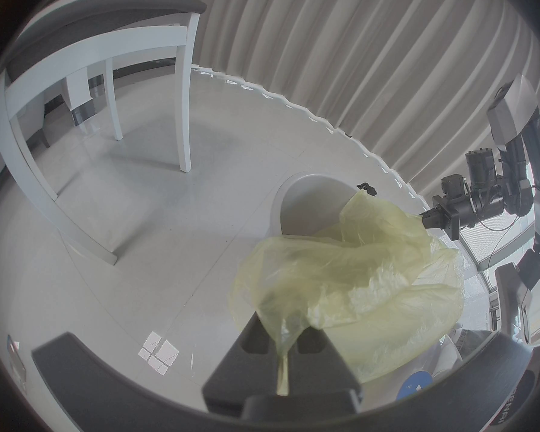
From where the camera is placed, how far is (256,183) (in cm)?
52.3

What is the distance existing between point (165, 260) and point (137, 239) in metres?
0.093

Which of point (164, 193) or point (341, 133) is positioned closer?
point (164, 193)

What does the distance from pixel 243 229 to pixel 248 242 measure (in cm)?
3.8

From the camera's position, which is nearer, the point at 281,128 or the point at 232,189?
the point at 232,189

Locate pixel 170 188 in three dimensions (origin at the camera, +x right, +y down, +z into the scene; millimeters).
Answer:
(-293, -79, 413)

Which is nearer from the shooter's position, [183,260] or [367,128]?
[183,260]

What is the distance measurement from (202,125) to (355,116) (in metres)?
1.088

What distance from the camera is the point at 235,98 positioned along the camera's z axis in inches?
35.25

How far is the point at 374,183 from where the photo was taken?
2.760 ft

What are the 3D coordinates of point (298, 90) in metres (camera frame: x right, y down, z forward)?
(0.216, -0.984, 1.004)

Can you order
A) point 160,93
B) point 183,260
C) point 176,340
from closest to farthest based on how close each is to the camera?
point 176,340 → point 183,260 → point 160,93

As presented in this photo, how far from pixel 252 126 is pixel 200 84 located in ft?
2.456

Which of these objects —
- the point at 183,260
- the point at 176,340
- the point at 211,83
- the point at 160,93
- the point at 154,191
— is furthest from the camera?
the point at 211,83

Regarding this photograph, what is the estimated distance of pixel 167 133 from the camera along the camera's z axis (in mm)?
525

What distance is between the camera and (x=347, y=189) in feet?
0.885

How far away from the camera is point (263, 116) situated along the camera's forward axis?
840mm

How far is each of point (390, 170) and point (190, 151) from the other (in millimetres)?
1438

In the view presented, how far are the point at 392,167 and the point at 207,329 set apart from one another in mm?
1533

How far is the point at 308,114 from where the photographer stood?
1.114 m

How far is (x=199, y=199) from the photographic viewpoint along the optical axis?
0.425 m

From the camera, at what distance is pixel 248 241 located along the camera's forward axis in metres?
0.407

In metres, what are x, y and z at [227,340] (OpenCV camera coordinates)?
(-0.091, 0.258, 0.269)
